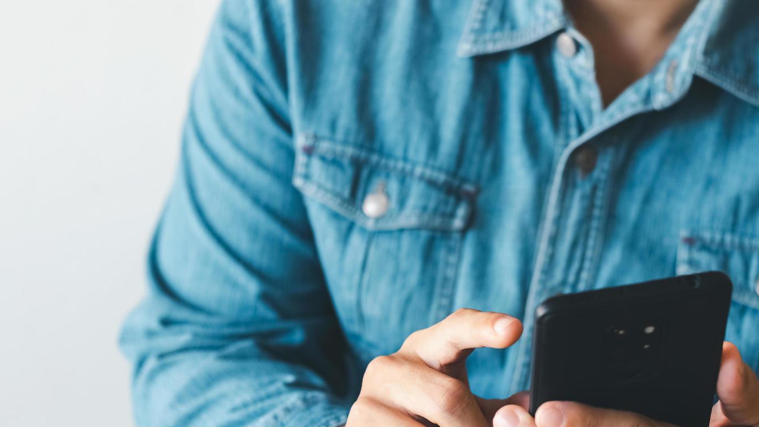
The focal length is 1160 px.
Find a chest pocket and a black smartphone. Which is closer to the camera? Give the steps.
Chest pocket: at (383, 239), depth ≈ 61.3 cm
Black smartphone: at (634, 348), depth ≈ 44.3 cm
Compare the depths: 44.3 < 61.3
Closer to the camera: black smartphone
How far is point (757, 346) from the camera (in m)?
0.617
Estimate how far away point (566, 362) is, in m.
0.436
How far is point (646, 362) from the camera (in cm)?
44.9
